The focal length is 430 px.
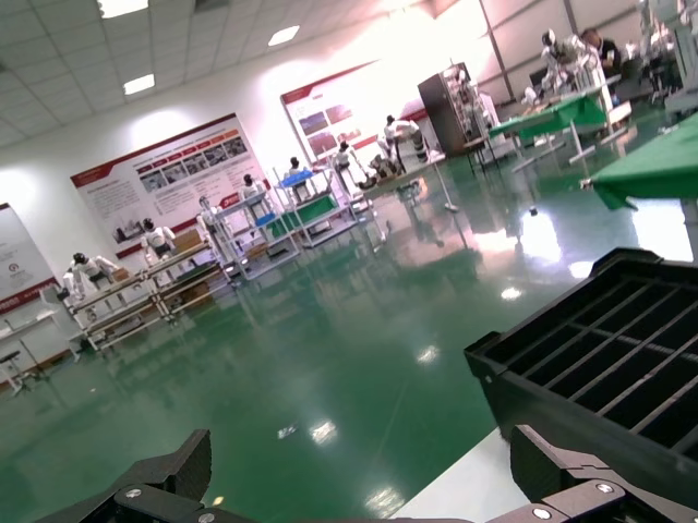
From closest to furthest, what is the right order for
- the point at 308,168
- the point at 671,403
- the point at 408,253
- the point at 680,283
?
1. the point at 671,403
2. the point at 680,283
3. the point at 408,253
4. the point at 308,168

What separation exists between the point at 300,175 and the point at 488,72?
12.522 feet

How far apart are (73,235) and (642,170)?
7.326 metres

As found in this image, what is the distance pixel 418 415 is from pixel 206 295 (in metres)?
4.816

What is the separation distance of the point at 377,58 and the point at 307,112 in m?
1.621

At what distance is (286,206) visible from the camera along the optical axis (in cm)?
652.4

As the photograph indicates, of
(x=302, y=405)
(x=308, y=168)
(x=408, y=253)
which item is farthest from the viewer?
(x=308, y=168)

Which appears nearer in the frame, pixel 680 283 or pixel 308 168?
pixel 680 283

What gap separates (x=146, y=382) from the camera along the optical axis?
4039 mm

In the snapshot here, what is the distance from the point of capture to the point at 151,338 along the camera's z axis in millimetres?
5467

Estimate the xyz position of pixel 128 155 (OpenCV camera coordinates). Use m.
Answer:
(-3.431, -1.642, 6.689)

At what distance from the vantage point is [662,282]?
60.8cm

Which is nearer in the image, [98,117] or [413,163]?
[413,163]

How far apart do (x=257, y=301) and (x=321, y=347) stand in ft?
6.700

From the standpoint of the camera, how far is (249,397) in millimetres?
2923

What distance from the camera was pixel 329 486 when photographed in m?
1.846

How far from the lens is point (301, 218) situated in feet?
20.846

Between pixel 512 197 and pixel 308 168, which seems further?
pixel 308 168

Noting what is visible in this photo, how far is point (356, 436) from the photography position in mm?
2095

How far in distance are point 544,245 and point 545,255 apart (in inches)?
6.40

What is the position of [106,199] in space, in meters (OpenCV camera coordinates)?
(-3.768, -0.937, 6.675)

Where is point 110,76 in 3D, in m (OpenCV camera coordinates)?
(-3.166, -2.459, 5.695)

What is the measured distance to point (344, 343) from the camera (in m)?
3.066
